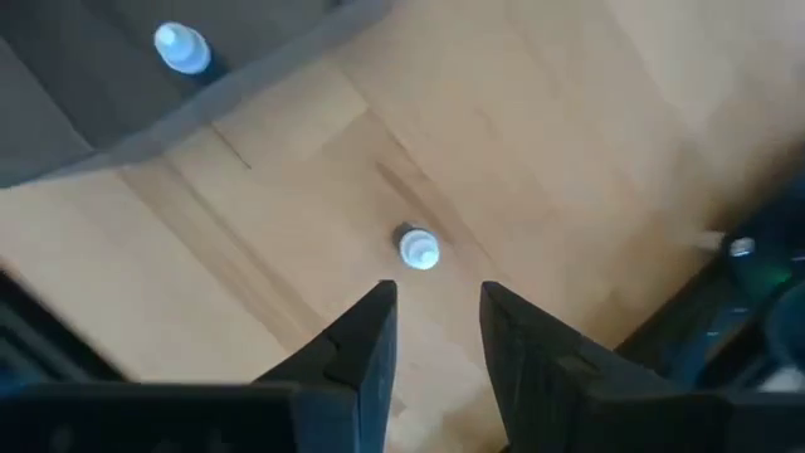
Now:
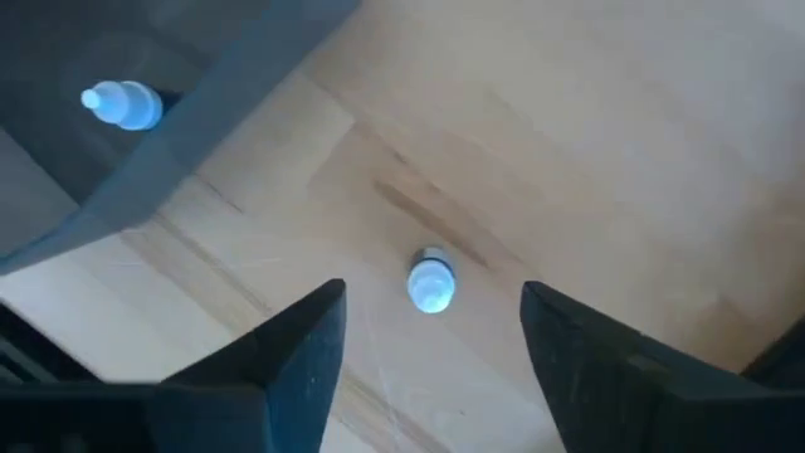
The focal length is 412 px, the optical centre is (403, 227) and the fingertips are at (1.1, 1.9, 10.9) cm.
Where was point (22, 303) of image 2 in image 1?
out of view
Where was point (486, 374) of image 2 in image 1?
[439, 337]
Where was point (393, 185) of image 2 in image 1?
[390, 168]
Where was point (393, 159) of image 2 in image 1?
[394, 145]
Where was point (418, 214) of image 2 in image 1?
[407, 196]
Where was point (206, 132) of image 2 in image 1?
[243, 89]
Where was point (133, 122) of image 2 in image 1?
[184, 65]
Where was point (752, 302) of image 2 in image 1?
[630, 293]
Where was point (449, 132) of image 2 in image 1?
[442, 132]
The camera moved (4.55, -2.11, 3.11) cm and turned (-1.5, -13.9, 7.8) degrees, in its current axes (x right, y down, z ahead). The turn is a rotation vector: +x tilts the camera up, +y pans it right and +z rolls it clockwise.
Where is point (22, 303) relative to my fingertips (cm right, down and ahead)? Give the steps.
Match in image 1: out of view, so can't triangulate
Estimated depth ≈ 20.7 cm
Right of the camera ≈ -19.5 cm
Down from the camera ≈ 3.9 cm
From the fingertips = (right, down, depth) - fingertips = (-19.5, 3.9, 20.7) - (1.1, 1.9, 10.9) = (-20.6, 2.0, 9.8) cm
Between the fingers? no
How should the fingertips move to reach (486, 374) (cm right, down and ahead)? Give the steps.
Match in image 1: (439, 337)
Lens distortion: small
Corrected for the turn = (439, 337) rotated by (1.5, 13.9, -7.8) degrees = (558, 318)
Disparity in x = 558 - 486 = 72 px
Pixels from centre = 558 - 403 = 155 px
Depth = (focal length * move right - pixels from centre * move ahead) / disparity = (412 * 4.55 - 155 * 3.11) / 72 = (1874.6 - 482.05) / 72 = 1392.55 / 72 = 19.3 cm
Right of the camera = (x - centre x) * depth / focal length = (486 - 403) * 19.3 / 412 = 3.9 cm
Down from the camera = (y - centre y) * depth / focal length = (374 - 227) * 19.3 / 412 = 6.9 cm
From the fingertips = (right, down, depth) - fingertips = (3.9, 6.9, 19.3) - (1.1, 1.9, 10.9) = (2.8, 5.0, 8.4) cm
Between the fingers? no
